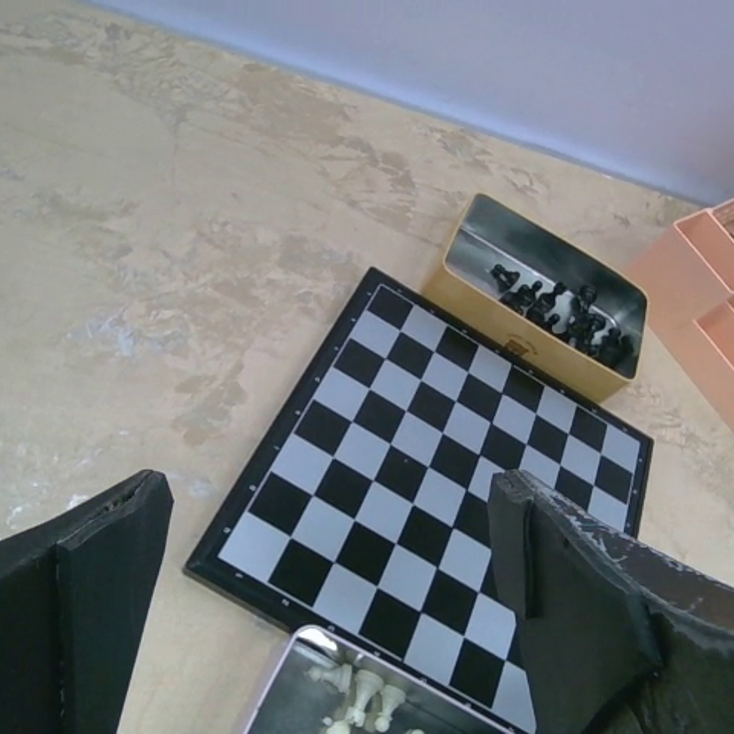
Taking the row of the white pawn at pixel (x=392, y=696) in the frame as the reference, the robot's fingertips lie above it.
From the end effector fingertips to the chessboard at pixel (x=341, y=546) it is 28.1cm.
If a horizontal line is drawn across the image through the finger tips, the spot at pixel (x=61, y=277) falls above it.
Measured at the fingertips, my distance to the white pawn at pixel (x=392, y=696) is 29.0cm.
